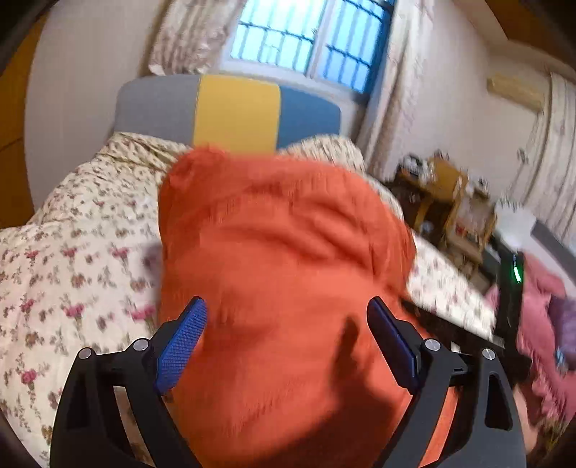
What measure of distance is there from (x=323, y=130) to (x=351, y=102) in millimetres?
492

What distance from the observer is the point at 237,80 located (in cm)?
79.8

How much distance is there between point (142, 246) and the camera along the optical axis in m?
0.295

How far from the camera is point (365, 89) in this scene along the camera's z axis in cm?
138.2

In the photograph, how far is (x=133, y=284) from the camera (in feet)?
0.774

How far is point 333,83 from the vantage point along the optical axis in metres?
1.211

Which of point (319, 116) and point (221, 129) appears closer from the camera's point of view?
point (221, 129)

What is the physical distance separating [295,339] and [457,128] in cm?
274.1

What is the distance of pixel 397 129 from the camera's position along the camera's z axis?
3.889 feet

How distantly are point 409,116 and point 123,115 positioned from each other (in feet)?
5.436

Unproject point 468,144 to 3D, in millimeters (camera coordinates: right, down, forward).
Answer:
(2190, -1181, 1851)

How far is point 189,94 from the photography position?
2.378 ft

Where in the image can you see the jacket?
(281, 270)

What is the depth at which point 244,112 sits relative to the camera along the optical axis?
2.780 ft

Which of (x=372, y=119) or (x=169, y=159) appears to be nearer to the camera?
(x=169, y=159)

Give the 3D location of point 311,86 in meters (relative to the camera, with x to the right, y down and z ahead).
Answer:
(0.149, -0.991, 1.176)

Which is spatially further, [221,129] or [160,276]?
[221,129]

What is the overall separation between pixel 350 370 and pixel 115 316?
25.1cm
